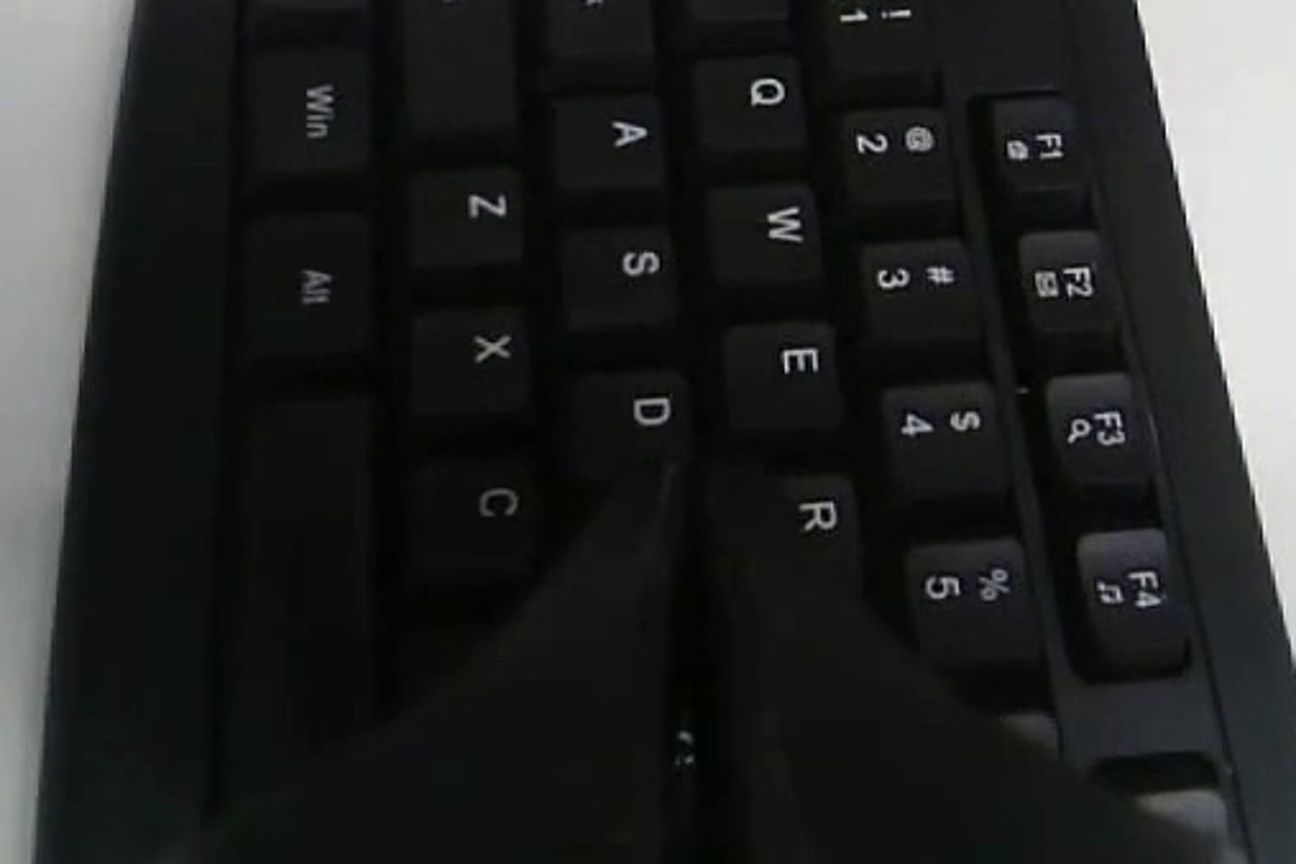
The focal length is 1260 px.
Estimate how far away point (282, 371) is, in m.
0.15
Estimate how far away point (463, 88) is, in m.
0.17
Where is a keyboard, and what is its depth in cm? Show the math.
Location: (530, 182)
Edge pixels: (81, 381), (1219, 379)
Apparent span = √((1219 - 81)² + (381 - 379)²) = 1138 px
Actual span ≈ 14.3 cm
Distance = focal length · actual span / apparent span = 1260 · 14.3 / 1138 = 15.8 cm
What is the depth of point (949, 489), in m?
0.15
